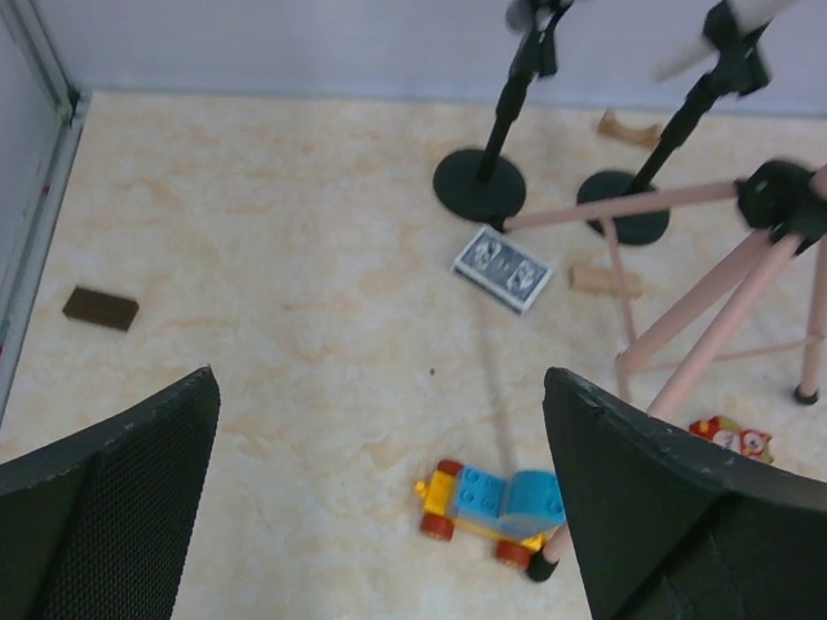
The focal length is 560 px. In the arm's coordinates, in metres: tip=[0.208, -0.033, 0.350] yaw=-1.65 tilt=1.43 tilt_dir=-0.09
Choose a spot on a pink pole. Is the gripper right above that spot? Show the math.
Pink pole: pixel (750, 291)
Where the gripper would land: (339, 565)
Gap right in the picture ≈ 0.231 m
Gap up in the picture ≈ 0.123 m
Picture right, in the arm's axes = (cos(yaw), sin(yaw)) = (cos(-1.65), sin(-1.65)) = (-0.079, -0.997)
Picture up, in the arm's axes = (-sin(yaw), cos(yaw)) = (0.997, -0.079)
Move = gap right × picture right + gap up × picture up = 0.231 × (-0.079, -0.997) + 0.123 × (0.997, -0.079) = (0.104, -0.240) m
Target = tip + move = (0.208, -0.033) + (0.104, -0.240) = (0.312, -0.273) m
Length of the move = √(0.104² + (-0.240)²) = 0.262 m
Lined up (within 0.02 m)? 0.262 ≥ 0.02, so no
